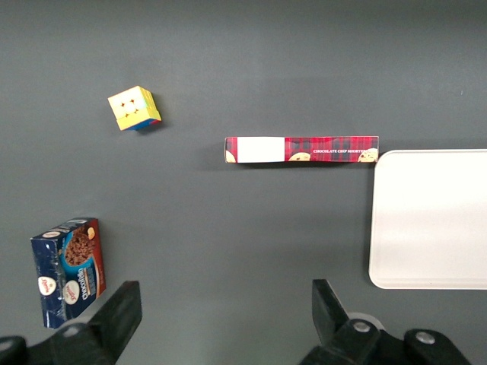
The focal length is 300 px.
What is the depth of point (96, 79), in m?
0.528
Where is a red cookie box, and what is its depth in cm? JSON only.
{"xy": [302, 149], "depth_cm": 44.7}
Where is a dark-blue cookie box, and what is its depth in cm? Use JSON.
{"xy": [67, 269], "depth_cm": 48.7}
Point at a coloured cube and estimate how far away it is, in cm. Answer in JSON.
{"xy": [135, 109], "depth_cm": 47.9}
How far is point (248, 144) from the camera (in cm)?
45.1
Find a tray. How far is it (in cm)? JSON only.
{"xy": [430, 220], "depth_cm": 54.0}
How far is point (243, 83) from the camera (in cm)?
51.8
